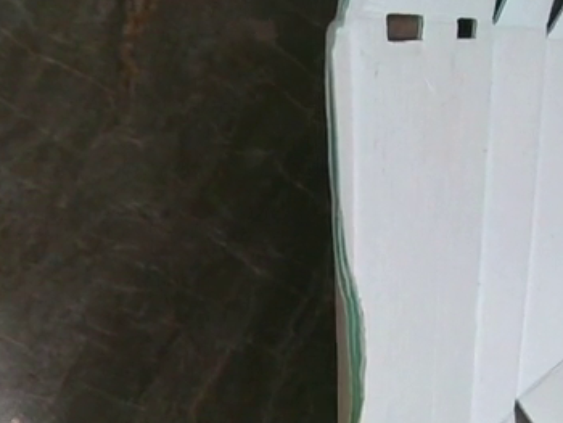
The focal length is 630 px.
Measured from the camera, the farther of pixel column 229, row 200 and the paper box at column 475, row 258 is the paper box at column 475, row 258.
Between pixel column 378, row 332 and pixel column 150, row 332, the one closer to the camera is pixel column 150, row 332.
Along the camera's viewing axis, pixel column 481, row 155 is 7.4 inches out.
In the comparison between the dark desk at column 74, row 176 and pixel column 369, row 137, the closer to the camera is the dark desk at column 74, row 176.
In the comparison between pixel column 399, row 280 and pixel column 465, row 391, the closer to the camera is pixel column 399, row 280.
